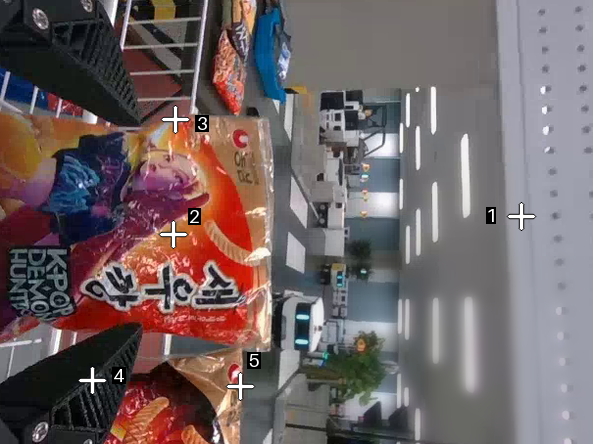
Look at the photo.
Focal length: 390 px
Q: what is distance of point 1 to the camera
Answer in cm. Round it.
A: 27 centimeters
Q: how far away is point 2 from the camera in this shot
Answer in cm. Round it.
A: 23 centimeters
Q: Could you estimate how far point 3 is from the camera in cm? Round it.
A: 25 centimeters
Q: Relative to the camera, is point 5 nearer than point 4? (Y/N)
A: N
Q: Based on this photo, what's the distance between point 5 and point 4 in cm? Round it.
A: 18 centimeters
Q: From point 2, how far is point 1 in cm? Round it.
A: 23 centimeters
